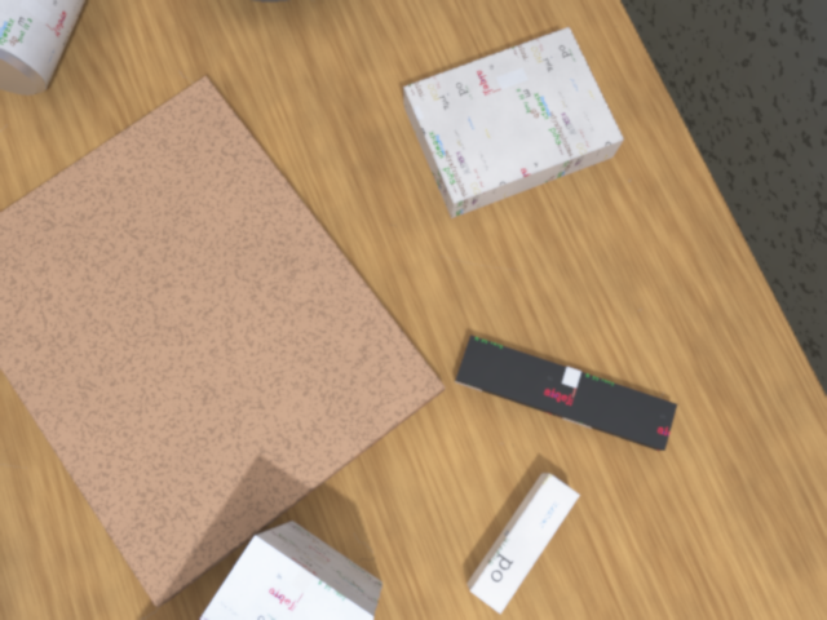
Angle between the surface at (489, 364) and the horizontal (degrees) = 0
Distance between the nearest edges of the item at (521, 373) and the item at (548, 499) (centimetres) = 3.5
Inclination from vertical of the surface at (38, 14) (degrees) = 28
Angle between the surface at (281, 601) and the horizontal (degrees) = 0
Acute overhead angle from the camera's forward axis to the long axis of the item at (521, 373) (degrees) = 71
